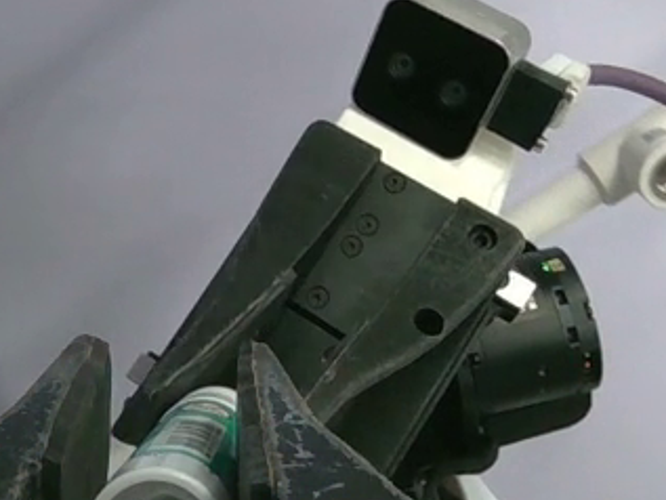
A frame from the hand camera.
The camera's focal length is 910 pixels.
Taking 200 centimetres as the threshold, is pixel x=356, y=30 beyond it from the camera? Yes or no?
No.
Report the depth value at pixel x=396, y=496.
About 8.6 centimetres from the camera.
Depth of pixel x=356, y=217 from the viewer?
It's roughly 26.4 centimetres from the lens.
How much is the distance from pixel x=169, y=183 to pixel x=559, y=379?
Around 57.9 centimetres.
Pixel x=169, y=183 or pixel x=559, y=379: which one is farther away from the camera?
Pixel x=169, y=183.
